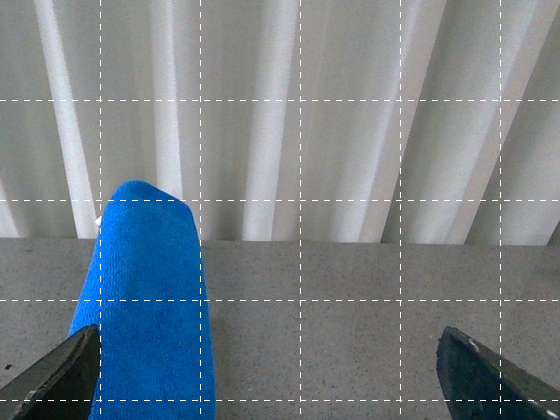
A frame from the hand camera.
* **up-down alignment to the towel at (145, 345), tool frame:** 10 cm down
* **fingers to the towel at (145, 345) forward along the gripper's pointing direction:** 11 cm
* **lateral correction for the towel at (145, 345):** 6 cm left
